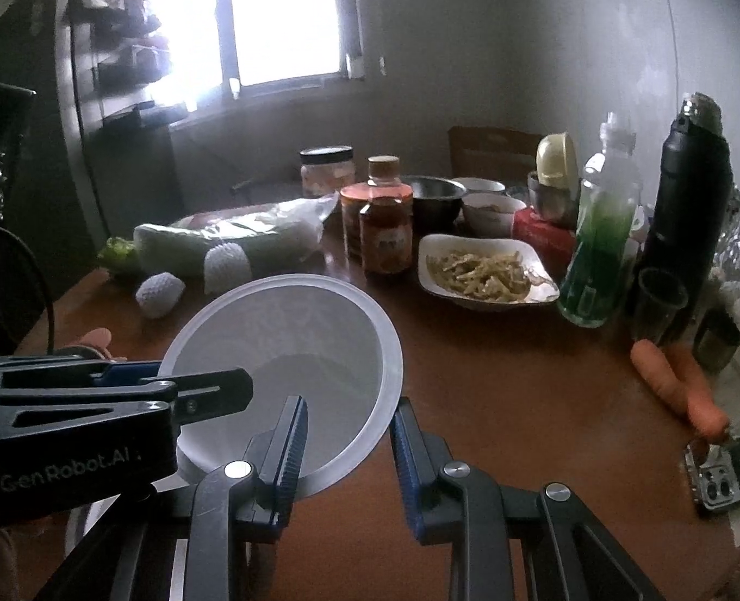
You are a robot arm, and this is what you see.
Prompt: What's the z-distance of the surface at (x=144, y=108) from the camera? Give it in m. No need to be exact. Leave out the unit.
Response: 0.78

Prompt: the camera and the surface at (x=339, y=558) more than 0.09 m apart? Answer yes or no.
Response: yes

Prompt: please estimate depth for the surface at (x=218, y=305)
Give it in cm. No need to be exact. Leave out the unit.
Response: 16

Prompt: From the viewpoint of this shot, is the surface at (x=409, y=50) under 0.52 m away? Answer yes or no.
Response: no

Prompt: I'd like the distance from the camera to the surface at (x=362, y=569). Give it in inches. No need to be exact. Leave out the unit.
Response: 6

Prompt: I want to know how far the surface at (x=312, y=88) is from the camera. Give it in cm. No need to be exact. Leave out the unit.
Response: 116

